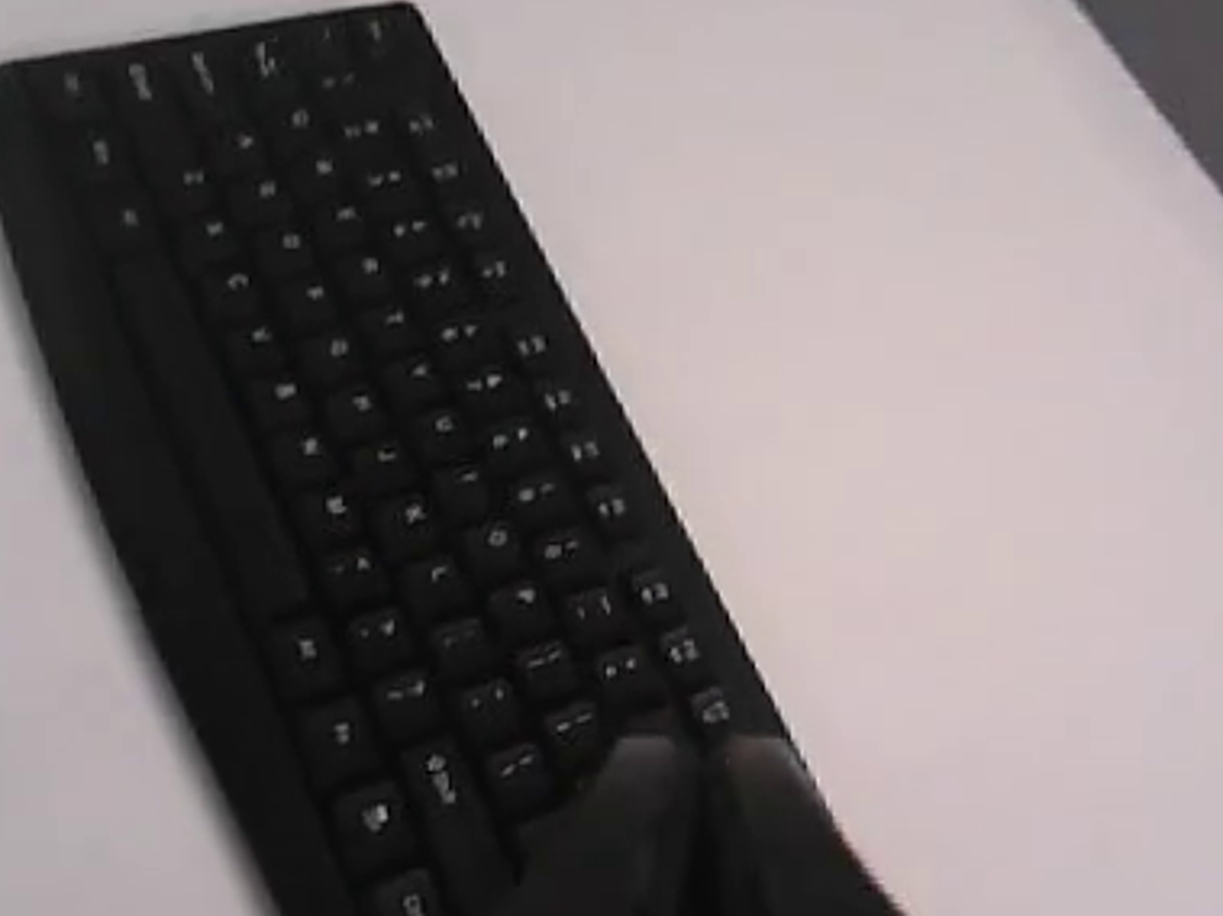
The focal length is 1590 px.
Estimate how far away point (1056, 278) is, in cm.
59.5
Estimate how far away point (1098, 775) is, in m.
0.500
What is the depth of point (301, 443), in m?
0.438
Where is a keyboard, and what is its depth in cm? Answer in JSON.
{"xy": [408, 559], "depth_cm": 43.2}
